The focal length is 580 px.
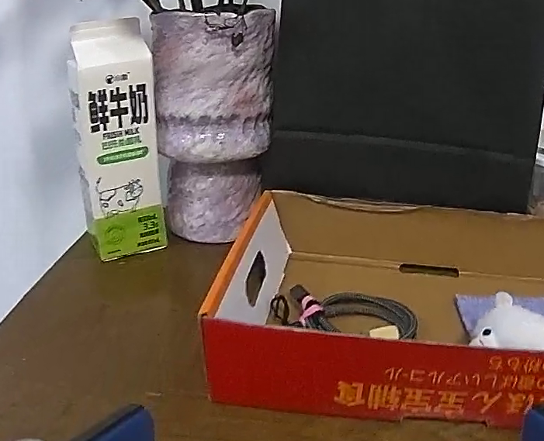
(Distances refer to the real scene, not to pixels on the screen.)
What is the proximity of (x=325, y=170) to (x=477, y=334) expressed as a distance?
9.03 inches

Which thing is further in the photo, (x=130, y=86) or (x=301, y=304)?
(x=130, y=86)

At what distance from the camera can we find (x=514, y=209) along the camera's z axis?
536 millimetres

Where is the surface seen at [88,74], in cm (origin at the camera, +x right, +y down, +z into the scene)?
(-17.0, -13.5, 50.2)

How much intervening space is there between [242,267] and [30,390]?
188 millimetres

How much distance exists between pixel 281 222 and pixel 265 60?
159mm

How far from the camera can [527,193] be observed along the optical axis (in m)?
0.53

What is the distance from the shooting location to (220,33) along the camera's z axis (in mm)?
516

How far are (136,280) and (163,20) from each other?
0.25 meters

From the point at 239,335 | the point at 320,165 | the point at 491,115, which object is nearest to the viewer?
the point at 239,335

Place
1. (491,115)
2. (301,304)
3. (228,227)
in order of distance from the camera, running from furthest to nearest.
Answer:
(228,227), (491,115), (301,304)

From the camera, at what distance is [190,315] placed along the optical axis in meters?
0.49

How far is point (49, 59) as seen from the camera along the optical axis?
684 mm

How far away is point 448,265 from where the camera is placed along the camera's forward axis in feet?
1.81

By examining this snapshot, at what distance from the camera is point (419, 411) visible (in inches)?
14.01

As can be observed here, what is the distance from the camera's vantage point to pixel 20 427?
14.05 inches

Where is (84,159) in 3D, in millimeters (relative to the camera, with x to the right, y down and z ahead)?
(-181, -60, 536)

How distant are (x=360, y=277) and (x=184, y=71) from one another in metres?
0.26

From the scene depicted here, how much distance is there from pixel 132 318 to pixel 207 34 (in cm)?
26.3

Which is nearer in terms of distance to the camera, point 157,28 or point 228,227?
point 157,28

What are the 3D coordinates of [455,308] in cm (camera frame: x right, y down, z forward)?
(16.3, 7.8, 49.6)

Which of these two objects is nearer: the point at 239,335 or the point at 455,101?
the point at 239,335

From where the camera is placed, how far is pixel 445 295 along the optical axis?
519 mm
